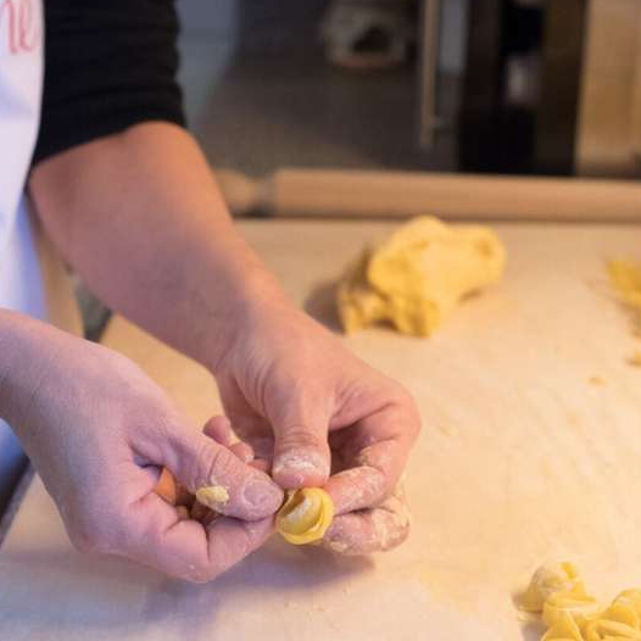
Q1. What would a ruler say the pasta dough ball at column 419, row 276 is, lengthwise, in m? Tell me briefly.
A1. around 0.16 meters

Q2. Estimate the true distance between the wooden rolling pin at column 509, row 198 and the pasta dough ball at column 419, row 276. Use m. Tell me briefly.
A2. About 0.29 meters apart.

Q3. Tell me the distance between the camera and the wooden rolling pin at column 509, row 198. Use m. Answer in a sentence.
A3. It's about 2.01 meters away.

